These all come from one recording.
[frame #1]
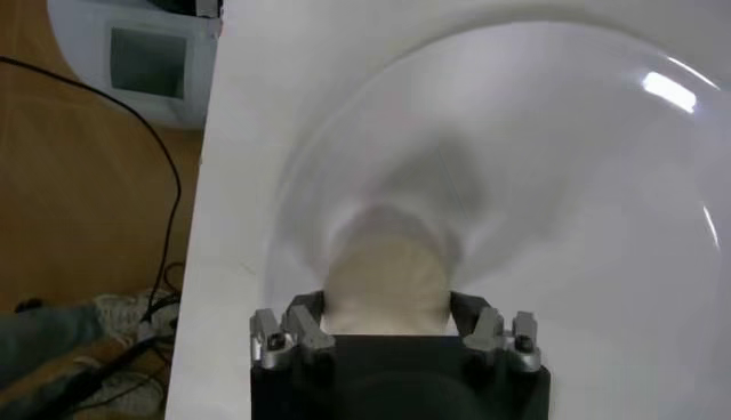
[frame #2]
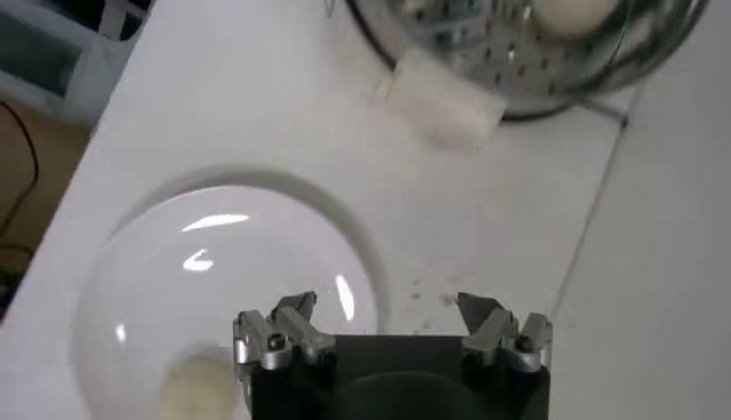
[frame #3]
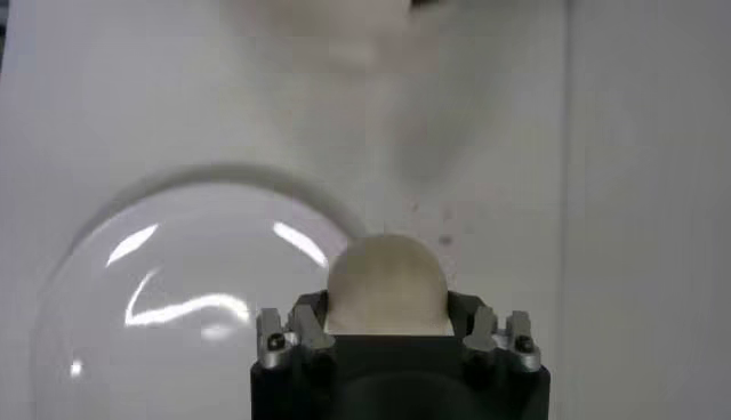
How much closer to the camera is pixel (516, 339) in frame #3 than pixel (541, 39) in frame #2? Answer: 18.6 cm
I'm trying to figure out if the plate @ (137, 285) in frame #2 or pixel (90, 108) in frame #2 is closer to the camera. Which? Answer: the plate @ (137, 285) in frame #2
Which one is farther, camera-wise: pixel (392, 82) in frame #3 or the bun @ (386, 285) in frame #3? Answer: pixel (392, 82) in frame #3
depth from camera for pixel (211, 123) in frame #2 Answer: 42.3 cm
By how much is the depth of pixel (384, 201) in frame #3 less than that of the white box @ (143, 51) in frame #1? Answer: 35.7 cm
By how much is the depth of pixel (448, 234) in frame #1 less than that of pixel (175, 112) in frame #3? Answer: 12.4 cm
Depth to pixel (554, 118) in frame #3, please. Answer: 44.5 cm
